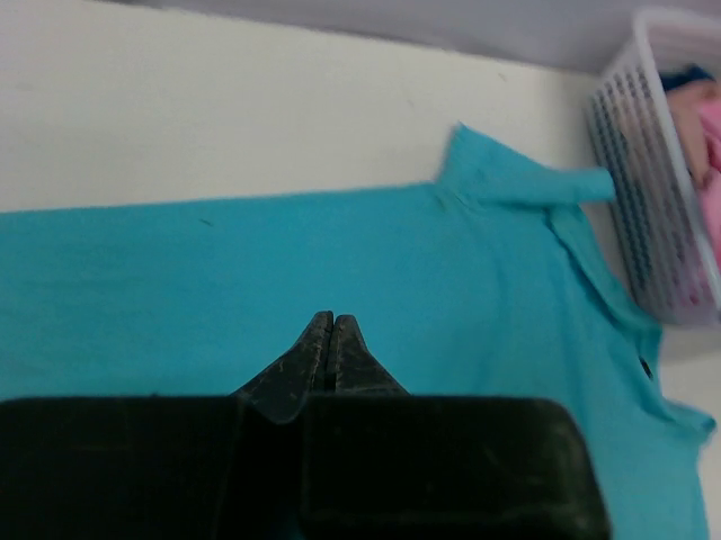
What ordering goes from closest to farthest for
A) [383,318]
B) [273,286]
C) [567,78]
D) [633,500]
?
[273,286] → [383,318] → [633,500] → [567,78]

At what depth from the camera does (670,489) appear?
43.5 centimetres

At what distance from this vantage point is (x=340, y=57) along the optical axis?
0.418m

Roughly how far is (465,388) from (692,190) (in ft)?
0.882

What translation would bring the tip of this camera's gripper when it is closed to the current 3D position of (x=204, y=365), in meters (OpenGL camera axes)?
(-0.100, -0.048, -0.164)

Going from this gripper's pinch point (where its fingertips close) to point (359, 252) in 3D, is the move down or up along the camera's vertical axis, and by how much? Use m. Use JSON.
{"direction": "up", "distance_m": 0.035}

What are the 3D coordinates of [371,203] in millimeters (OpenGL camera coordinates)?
(17, 63, -392)

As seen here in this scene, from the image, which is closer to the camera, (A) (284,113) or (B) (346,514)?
(B) (346,514)

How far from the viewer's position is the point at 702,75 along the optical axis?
53.2cm

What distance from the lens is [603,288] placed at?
1.492ft

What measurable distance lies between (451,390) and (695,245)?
10.17 inches

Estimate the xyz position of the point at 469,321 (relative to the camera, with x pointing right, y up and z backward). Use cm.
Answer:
(10.6, -4.2, -39.9)

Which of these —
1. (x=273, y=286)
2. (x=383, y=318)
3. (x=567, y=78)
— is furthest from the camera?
(x=567, y=78)

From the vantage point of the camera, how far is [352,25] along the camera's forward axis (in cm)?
42.6

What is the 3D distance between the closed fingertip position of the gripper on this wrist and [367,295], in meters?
0.222

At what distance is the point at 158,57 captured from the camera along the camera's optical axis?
1.161ft

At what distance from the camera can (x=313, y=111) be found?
0.394 metres

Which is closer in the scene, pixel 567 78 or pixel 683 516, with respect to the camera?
pixel 683 516

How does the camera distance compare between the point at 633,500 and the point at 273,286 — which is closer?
the point at 273,286

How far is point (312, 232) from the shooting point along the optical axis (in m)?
0.367

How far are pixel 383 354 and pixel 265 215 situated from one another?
148mm

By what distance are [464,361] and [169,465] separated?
1.239 ft

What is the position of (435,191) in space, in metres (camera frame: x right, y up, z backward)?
(0.079, 0.078, -0.419)

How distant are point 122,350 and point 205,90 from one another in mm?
216

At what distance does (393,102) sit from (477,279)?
0.188 m

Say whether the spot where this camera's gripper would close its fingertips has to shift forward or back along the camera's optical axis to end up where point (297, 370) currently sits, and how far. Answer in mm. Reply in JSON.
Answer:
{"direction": "back", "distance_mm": 55}

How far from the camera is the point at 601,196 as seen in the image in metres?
0.442
